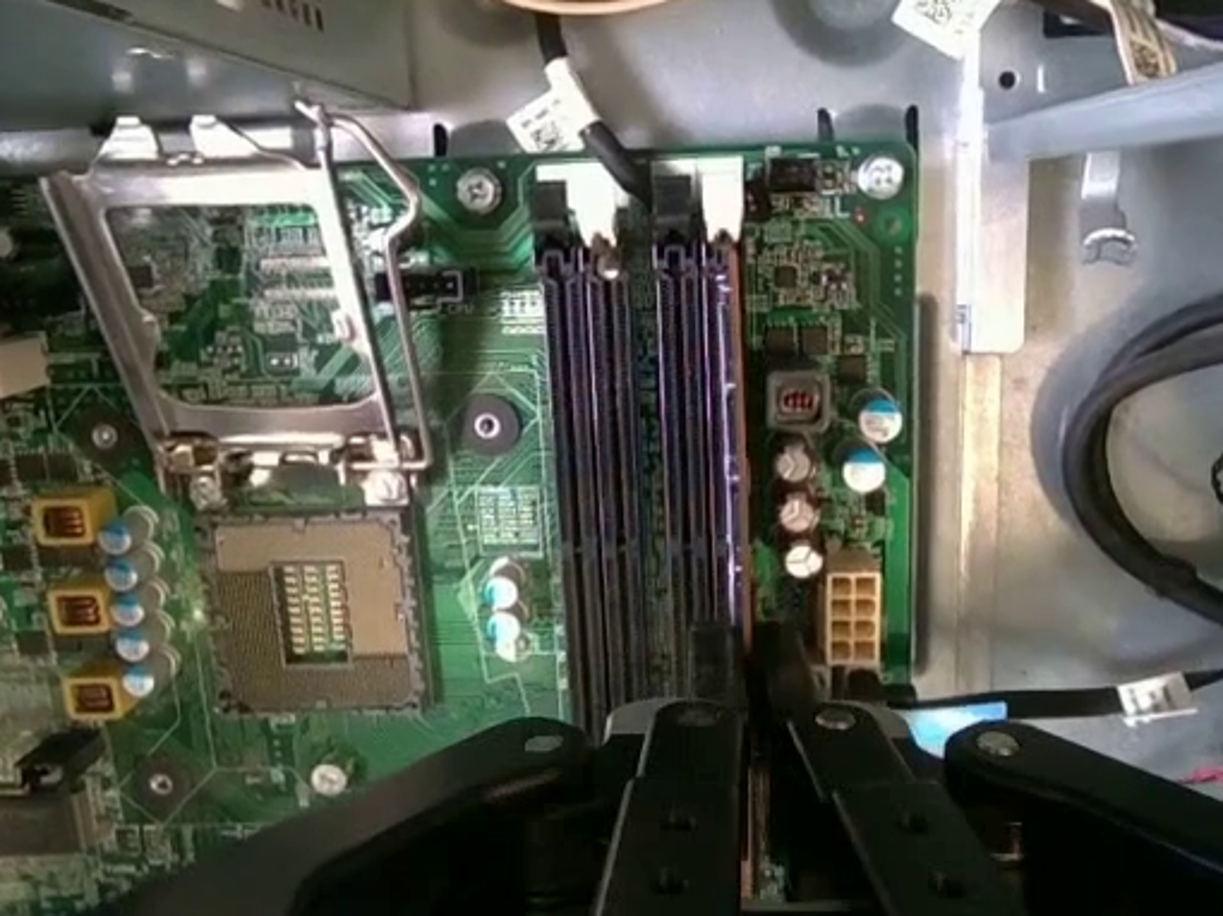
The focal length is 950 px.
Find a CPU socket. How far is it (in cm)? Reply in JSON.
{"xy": [305, 610], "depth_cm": 18.7}
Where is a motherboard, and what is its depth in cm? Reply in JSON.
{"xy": [488, 528], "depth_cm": 18.3}
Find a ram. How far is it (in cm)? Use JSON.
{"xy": [732, 504], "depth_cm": 17.1}
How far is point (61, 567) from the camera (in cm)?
18.5
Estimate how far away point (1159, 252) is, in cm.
18.3
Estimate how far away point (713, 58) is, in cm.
17.4
